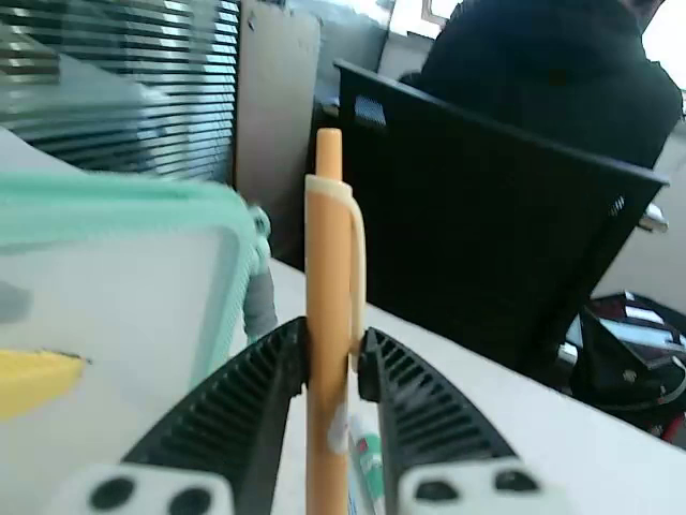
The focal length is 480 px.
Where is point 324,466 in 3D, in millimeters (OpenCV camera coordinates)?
(-9, 61, 142)

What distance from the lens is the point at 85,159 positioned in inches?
36.78

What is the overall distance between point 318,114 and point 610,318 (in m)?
1.114

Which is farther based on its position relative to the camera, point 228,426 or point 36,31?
point 36,31

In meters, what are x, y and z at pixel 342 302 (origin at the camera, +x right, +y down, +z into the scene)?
(-0.003, 0.013, 0.139)

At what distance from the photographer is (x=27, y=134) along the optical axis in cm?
80.5

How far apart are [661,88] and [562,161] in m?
0.226

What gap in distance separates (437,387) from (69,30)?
0.954 metres

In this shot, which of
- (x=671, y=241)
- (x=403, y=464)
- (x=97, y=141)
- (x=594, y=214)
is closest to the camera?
(x=403, y=464)

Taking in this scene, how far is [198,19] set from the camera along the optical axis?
1071 millimetres

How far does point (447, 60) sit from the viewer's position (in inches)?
33.59

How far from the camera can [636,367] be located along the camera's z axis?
116.2 cm

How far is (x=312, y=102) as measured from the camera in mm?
1558

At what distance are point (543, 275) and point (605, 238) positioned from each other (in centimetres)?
11.6

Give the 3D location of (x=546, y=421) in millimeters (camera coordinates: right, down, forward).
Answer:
(191, 162, 480)

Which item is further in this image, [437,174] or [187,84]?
[187,84]

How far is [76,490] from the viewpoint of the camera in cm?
7.4

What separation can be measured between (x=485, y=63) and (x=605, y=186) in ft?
0.990

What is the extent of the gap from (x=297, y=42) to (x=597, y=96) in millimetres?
883

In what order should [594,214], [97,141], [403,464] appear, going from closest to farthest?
1. [403,464]
2. [594,214]
3. [97,141]

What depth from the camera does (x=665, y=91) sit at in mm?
728

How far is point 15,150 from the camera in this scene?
26.13 inches

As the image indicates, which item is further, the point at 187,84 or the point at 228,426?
the point at 187,84
